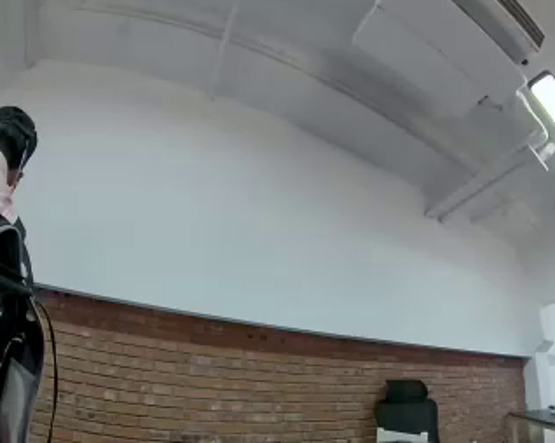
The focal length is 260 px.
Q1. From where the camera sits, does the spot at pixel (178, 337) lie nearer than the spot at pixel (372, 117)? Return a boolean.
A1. true

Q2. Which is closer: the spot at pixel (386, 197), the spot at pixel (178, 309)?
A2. the spot at pixel (178, 309)

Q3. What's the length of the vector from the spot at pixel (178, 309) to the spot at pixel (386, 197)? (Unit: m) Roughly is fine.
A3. about 1.9m

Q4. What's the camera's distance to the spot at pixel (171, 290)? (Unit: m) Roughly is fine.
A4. about 1.4m

